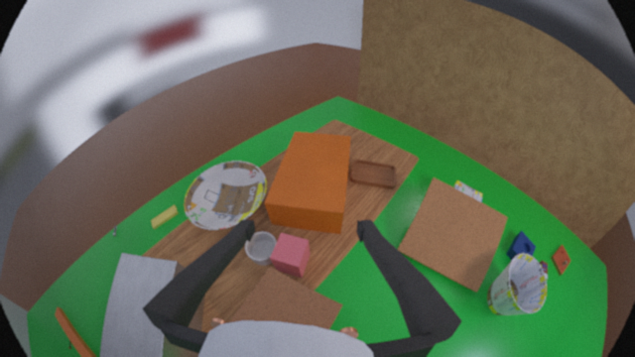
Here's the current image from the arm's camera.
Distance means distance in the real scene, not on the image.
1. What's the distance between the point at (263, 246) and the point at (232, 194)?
0.136 m
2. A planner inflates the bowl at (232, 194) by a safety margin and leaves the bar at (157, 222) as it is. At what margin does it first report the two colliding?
0.053 m
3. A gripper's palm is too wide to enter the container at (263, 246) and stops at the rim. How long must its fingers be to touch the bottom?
0.021 m
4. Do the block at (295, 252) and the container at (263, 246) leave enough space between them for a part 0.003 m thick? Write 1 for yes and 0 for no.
1
